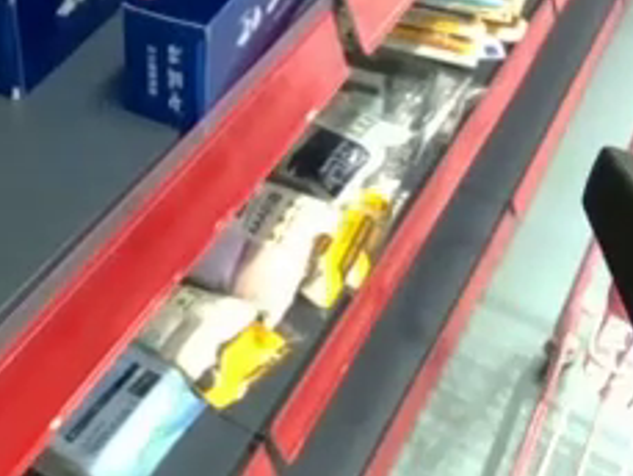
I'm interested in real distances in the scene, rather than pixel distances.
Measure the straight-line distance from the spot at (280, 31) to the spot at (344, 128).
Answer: 46.8 cm
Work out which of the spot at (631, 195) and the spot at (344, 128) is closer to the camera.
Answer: the spot at (631, 195)
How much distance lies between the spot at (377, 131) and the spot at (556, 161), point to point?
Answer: 97.5 cm
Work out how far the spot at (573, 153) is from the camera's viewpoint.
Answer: 185.5 cm
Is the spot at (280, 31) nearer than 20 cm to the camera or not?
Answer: no
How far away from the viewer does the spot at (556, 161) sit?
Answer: 182.3 cm
